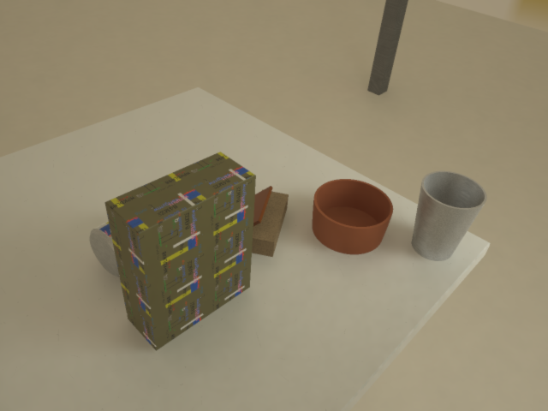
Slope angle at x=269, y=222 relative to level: 0 deg
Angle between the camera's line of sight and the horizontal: 39 deg
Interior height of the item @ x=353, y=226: 0.05 metres
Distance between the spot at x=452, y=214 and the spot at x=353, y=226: 0.13 metres
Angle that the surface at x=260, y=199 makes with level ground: 43 deg
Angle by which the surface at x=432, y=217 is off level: 83 deg
